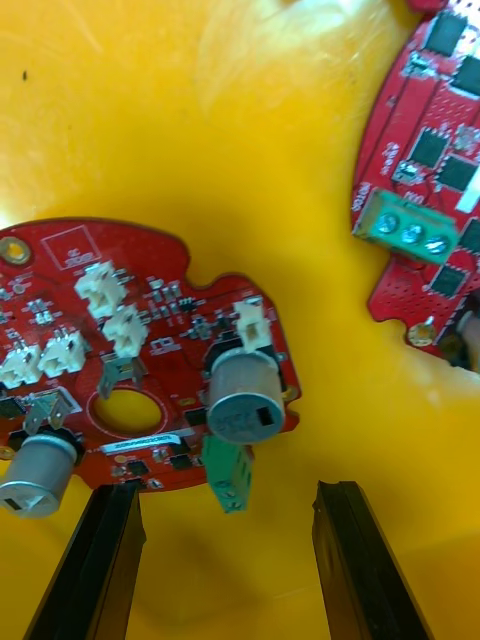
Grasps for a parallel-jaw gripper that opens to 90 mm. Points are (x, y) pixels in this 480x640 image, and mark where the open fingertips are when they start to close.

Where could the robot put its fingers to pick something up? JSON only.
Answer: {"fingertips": [[159, 363], [328, 351]]}

